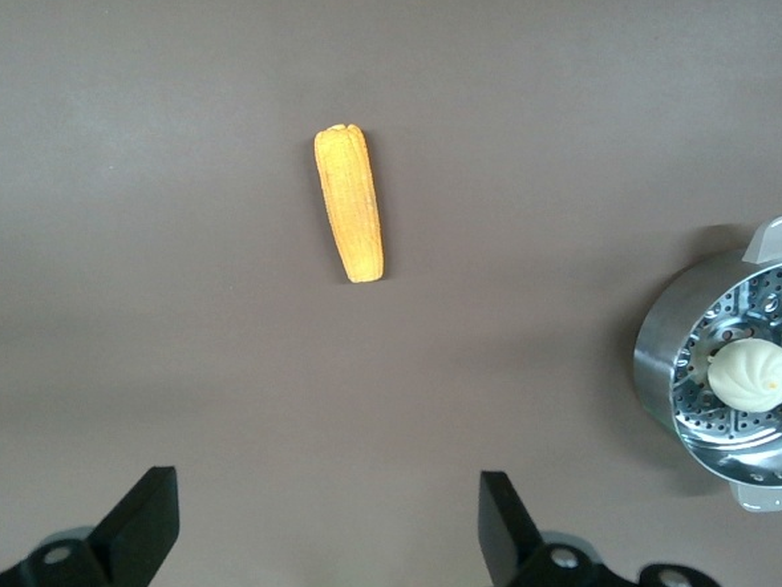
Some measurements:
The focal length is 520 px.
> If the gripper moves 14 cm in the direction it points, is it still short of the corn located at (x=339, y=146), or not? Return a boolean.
True
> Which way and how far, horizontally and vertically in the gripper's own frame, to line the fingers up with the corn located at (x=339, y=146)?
1.2 cm to the left and 16.1 cm up
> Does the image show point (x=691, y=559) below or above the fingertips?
Below
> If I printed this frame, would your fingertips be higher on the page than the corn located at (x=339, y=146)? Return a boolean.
False
